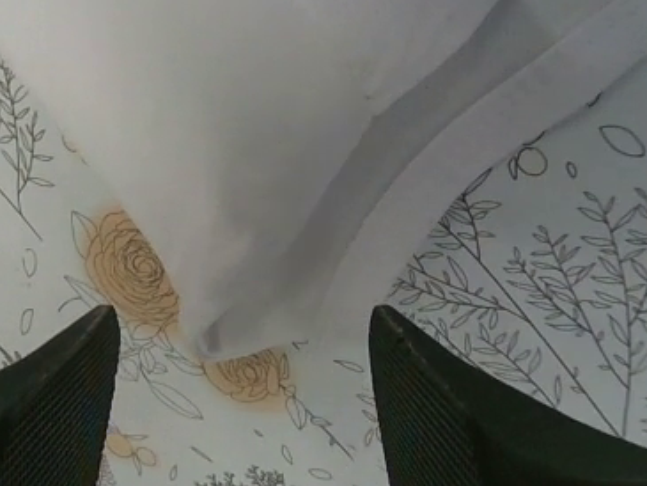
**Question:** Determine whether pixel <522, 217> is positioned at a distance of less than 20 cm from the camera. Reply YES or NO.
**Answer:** YES

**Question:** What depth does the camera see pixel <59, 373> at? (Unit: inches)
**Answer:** Approx. 4.0 in

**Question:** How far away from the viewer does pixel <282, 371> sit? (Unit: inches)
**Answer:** Approx. 8.3 in

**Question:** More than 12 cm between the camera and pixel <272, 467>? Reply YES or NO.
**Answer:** YES

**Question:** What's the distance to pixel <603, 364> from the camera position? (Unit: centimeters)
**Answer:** Approx. 18.2 cm

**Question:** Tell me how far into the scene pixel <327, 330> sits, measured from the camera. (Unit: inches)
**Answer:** Approx. 7.8 in

